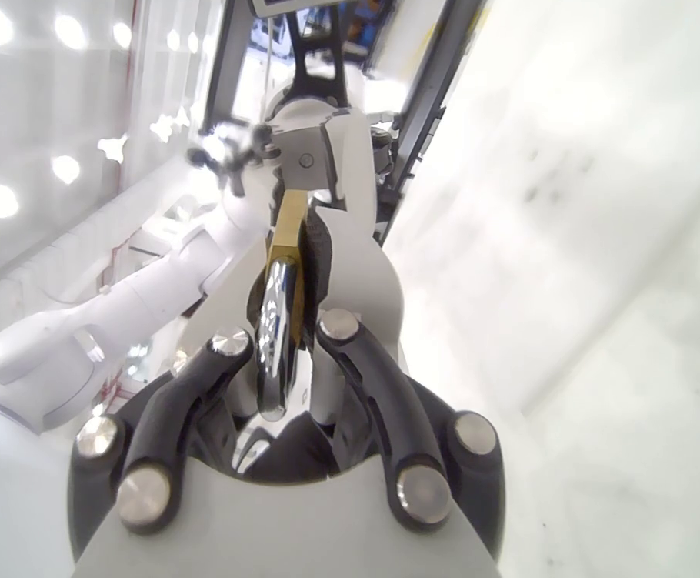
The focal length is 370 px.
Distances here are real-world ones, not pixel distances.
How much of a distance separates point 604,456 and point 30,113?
4973mm

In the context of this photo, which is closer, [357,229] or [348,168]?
[357,229]

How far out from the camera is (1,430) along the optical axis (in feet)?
0.922

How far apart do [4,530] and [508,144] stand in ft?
1.643

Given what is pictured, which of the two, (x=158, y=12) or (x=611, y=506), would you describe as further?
(x=158, y=12)

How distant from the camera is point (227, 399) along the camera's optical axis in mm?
78

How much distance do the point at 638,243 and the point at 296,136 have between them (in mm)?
185

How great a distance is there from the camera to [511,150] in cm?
32.7

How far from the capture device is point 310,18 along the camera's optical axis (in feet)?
0.694

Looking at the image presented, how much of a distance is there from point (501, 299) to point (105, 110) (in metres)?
5.678

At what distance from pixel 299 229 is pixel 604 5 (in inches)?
11.61

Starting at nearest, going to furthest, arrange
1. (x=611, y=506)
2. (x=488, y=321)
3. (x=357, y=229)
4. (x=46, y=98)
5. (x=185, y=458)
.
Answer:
(x=185, y=458), (x=357, y=229), (x=611, y=506), (x=488, y=321), (x=46, y=98)

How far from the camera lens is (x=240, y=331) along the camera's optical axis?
0.084 meters

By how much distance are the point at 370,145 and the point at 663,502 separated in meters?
0.199

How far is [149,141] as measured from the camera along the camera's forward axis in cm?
515.7

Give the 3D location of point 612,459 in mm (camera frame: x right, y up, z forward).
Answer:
(121, -79, 189)

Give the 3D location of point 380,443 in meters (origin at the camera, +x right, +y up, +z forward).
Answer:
(0.005, -0.029, 0.073)

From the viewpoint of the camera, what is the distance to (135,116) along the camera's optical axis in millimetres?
4692

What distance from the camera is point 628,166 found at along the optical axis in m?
0.214

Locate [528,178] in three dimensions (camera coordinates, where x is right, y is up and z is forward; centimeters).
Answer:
(13.9, 8.5, 29.8)

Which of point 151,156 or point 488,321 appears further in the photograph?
point 151,156

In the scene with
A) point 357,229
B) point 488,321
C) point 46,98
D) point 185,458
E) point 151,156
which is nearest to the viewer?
point 185,458

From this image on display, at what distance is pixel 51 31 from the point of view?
3090 millimetres
